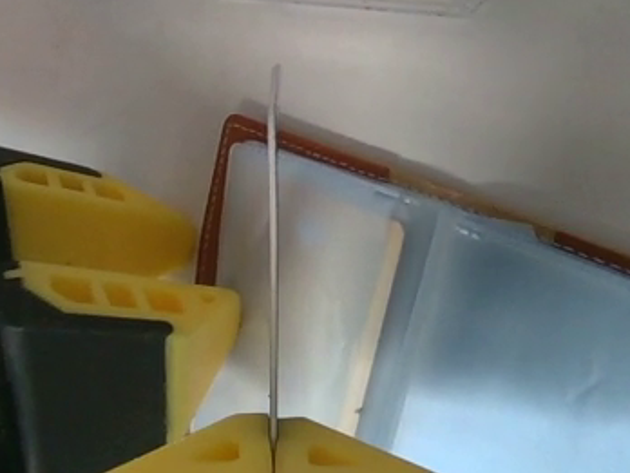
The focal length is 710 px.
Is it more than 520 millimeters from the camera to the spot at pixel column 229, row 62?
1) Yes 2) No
2
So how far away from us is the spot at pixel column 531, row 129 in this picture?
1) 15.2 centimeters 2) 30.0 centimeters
1
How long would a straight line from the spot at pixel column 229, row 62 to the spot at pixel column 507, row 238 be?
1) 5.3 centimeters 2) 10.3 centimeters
2
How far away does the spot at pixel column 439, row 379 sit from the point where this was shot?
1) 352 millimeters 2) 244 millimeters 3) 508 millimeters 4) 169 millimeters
4
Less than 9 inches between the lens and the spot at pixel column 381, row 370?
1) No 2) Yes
2
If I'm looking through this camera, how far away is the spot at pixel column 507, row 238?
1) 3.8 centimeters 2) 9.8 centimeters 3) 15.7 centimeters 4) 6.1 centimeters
3
